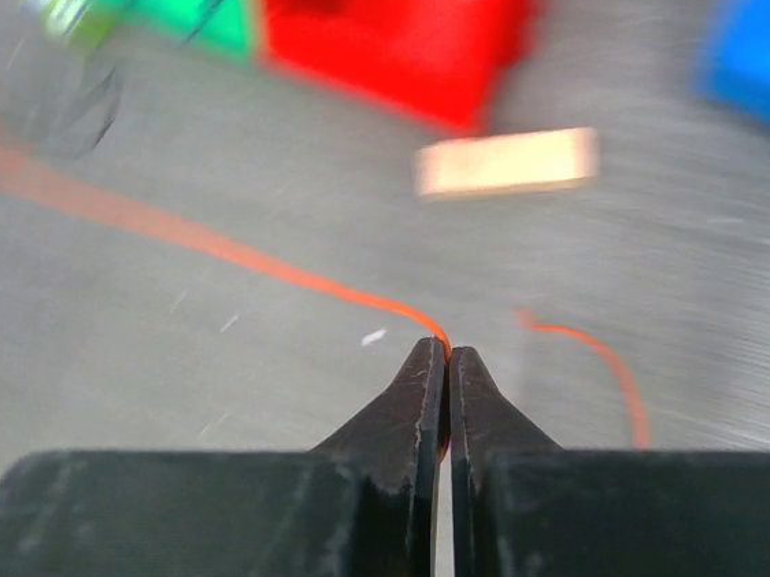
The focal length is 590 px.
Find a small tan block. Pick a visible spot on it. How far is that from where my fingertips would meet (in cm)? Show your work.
Where the fingertips would meet: pixel (445, 358), depth ≈ 14.9 cm
Small tan block: pixel (541, 159), depth ≈ 27.4 cm
Ahead = object depth − fingertip depth = 27.4 − 14.9 = 12.5 cm
Right of the fingertips ≈ 4.2 cm
Down from the fingertips ≈ -7.8 cm
Distance = √(ahead² + right² + down²) = √(12.5² + 4.2² + (-7.8)²) = 15.3 cm
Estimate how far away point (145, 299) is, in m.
0.323
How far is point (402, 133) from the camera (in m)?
0.307
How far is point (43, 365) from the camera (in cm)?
33.0
